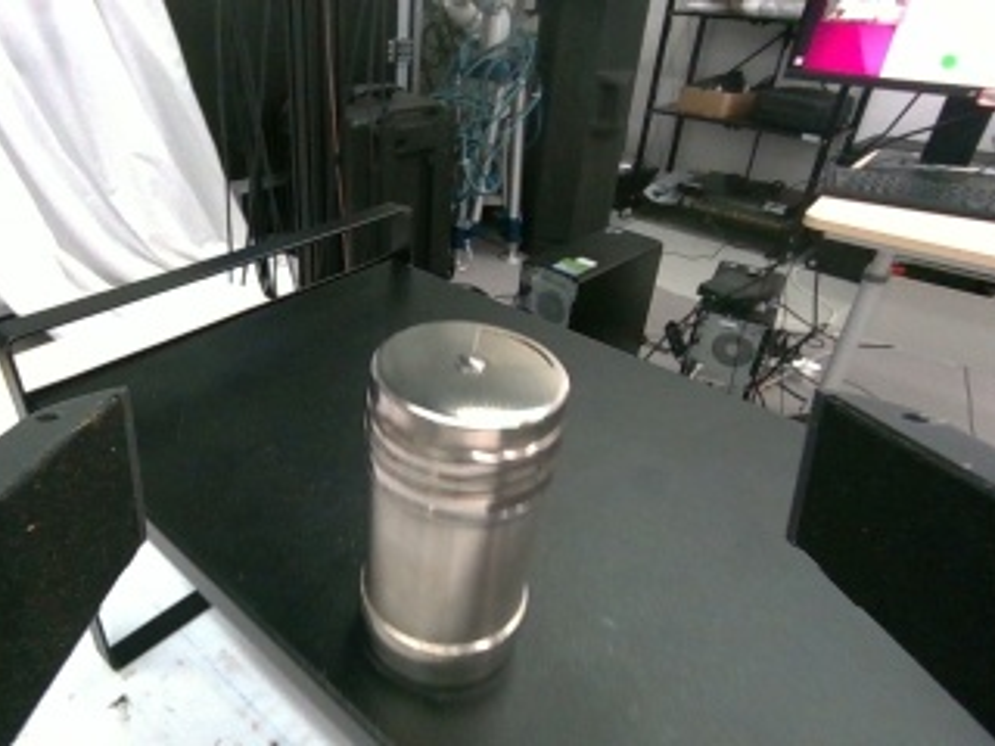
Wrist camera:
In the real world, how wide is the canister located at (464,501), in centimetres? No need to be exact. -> 3 centimetres
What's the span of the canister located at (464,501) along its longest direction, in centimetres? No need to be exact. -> 9 centimetres
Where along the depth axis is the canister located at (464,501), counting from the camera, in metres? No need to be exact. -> 0.13 metres
